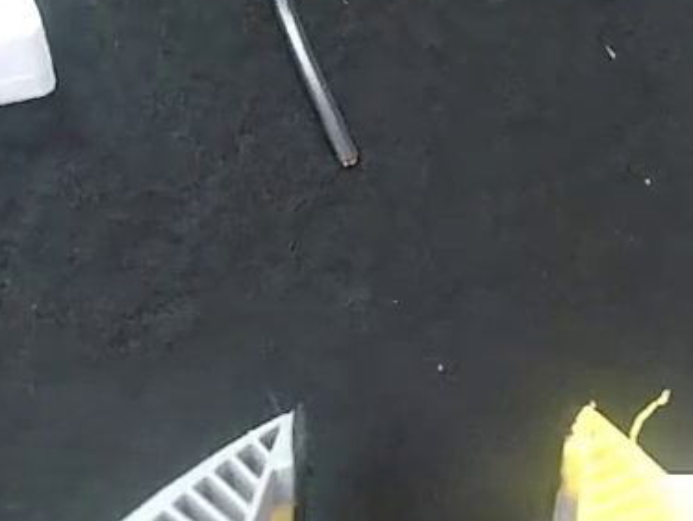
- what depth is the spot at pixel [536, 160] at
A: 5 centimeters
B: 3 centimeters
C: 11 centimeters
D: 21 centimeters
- D: 21 centimeters
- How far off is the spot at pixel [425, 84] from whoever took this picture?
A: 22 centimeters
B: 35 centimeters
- A: 22 centimeters
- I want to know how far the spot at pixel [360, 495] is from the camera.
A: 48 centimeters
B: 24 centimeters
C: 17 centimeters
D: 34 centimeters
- C: 17 centimeters
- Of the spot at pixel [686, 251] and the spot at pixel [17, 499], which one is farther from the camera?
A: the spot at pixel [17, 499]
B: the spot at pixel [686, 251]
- B: the spot at pixel [686, 251]
